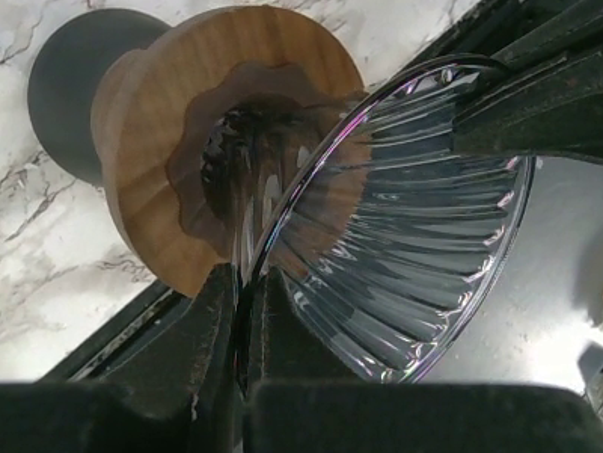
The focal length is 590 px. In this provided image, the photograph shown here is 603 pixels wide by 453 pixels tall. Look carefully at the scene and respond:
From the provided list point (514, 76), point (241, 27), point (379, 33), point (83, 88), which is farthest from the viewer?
point (379, 33)

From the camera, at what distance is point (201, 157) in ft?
0.601

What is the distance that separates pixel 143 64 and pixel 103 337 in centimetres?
21.9

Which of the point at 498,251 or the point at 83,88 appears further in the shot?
the point at 83,88

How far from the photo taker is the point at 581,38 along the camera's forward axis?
5.28 inches

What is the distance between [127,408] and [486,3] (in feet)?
1.556

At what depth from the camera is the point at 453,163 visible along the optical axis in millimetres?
183

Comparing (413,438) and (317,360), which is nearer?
(413,438)

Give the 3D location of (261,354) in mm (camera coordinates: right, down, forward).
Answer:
(-6, 19, 89)

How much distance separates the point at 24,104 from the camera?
28.0 cm

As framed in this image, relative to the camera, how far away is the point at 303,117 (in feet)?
0.627

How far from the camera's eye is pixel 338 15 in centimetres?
37.3

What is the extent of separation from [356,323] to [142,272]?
0.189m

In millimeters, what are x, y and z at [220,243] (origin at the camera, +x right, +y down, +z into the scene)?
(-27, 6, 197)

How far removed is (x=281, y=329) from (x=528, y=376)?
0.624 meters

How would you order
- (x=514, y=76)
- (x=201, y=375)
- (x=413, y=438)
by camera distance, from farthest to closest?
(x=514, y=76), (x=201, y=375), (x=413, y=438)

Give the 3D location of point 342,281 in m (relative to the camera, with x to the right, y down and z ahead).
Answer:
(0.013, 0.018, 0.195)

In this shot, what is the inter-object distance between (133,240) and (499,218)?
0.116 meters

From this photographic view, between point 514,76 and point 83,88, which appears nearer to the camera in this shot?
point 514,76

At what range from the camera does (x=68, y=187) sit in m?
0.304

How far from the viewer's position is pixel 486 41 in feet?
1.505

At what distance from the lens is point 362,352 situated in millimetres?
192

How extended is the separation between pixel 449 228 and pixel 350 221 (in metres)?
0.033
